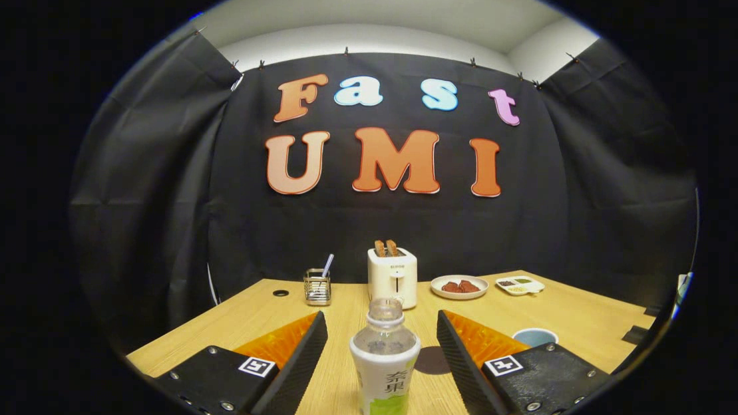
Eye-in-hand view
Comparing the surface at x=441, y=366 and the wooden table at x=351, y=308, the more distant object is the wooden table at x=351, y=308.
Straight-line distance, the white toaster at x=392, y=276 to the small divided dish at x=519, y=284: 417 millimetres.
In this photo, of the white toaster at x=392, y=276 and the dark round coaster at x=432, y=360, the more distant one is the white toaster.
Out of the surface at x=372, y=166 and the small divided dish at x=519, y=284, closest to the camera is the small divided dish at x=519, y=284.
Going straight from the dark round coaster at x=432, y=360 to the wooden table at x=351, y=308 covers 291 millimetres.
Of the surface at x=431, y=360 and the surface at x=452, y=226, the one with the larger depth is the surface at x=452, y=226.
